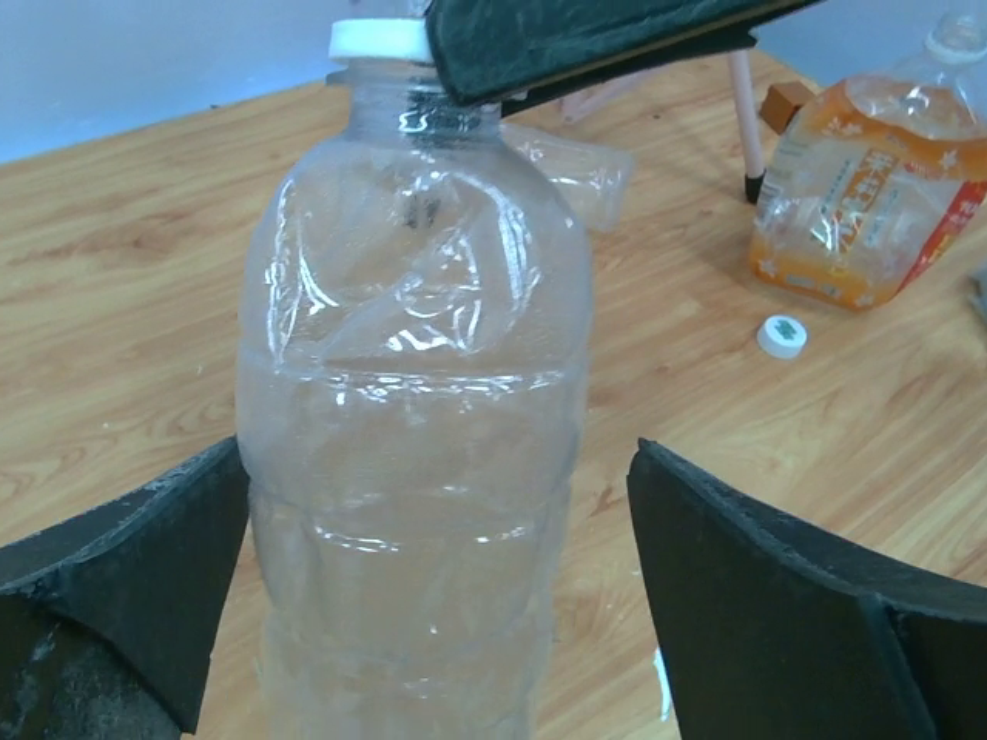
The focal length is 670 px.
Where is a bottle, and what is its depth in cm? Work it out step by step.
Position in the image: (878, 184)
Edge pixels: (806, 103), (972, 214)
Size in pixels = sqrt((972 - 806)**2 + (214 - 103)**2) = 200 px
Real size ~ 12.3 cm
Depth = focal length * real size / size in pixels = 670 * 12.3 / 200 = 41.2 cm
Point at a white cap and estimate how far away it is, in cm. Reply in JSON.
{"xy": [782, 335], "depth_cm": 46.6}
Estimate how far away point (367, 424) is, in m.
0.11
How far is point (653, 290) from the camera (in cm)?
49.1
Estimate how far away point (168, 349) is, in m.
0.44
